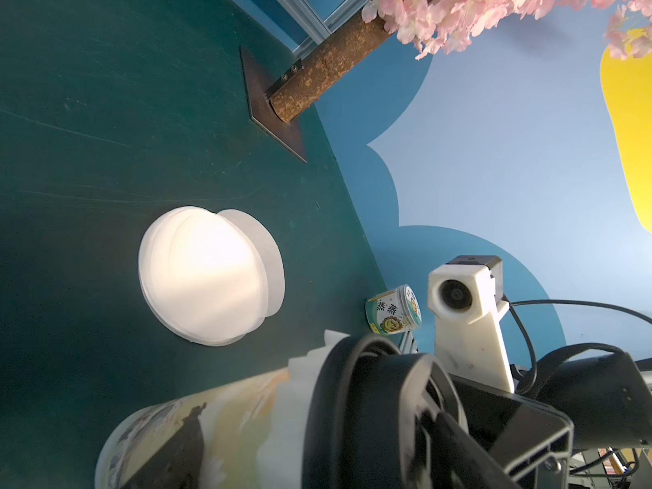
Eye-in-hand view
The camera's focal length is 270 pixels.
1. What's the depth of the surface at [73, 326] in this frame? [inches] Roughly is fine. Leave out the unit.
6
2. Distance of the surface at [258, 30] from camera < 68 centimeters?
yep
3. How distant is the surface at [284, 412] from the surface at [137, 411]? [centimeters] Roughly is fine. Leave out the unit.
15
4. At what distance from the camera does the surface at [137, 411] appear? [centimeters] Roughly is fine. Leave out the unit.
16
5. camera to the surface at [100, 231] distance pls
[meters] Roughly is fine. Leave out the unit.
0.18
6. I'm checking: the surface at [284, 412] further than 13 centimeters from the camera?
nope
